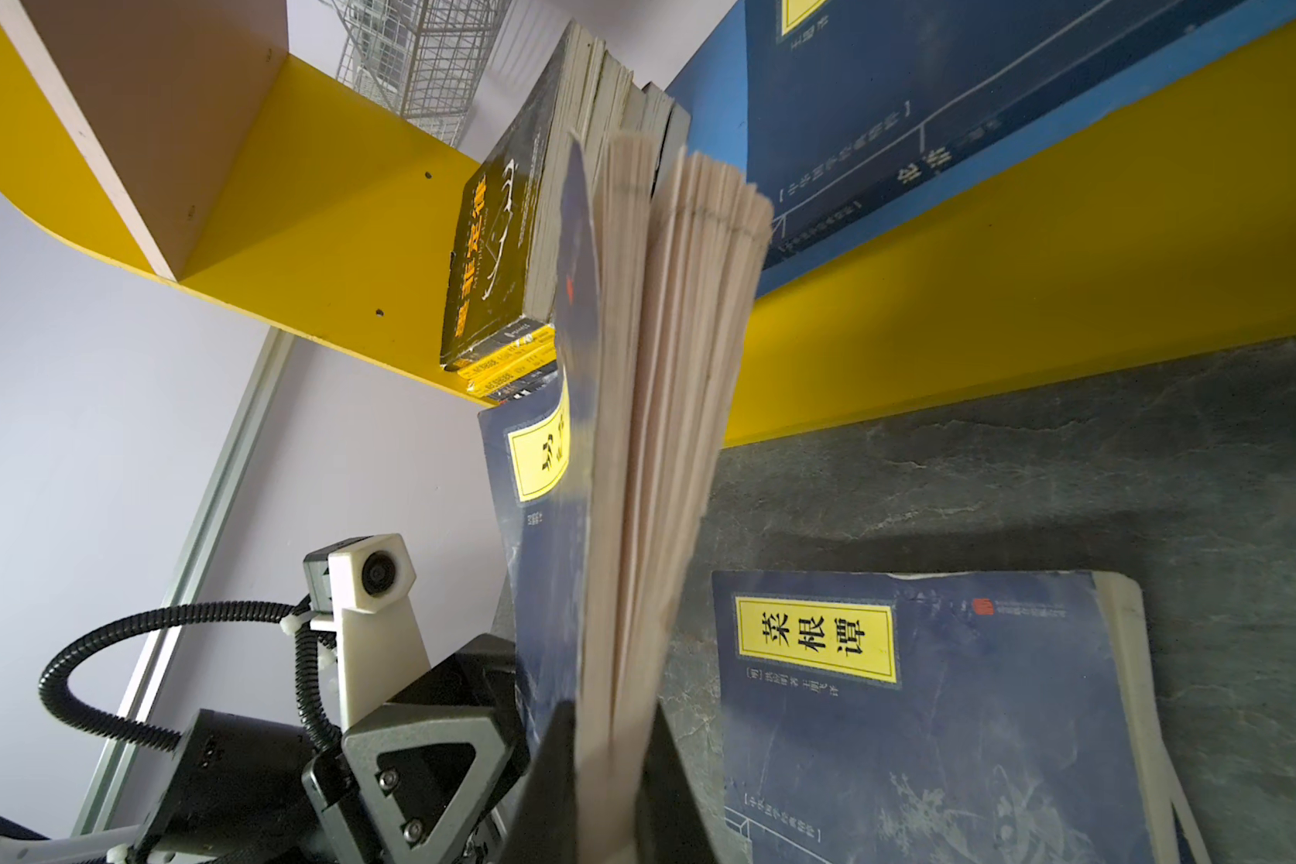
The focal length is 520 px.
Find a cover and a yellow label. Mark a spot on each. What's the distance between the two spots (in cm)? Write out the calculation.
Cover: pixel (931, 766), depth ≈ 21.0 cm
Yellow label: pixel (818, 634), depth ≈ 26.7 cm
Difference across the image ≈ 3.7 cm
Depth difference = 26.7 - 21.0 = 5.7 cm
Straight-line distance = √(difference across the image² + depth difference²) = √(3.7² + 5.7²) = 6.8 cm
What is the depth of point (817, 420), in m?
0.336
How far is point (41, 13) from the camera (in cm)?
17.7
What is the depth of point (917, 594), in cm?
22.4
